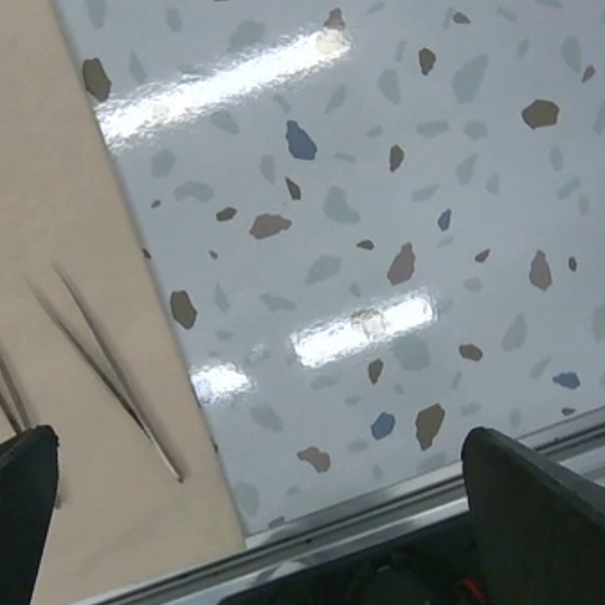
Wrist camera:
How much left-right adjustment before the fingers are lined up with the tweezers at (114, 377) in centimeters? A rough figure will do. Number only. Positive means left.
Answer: 8
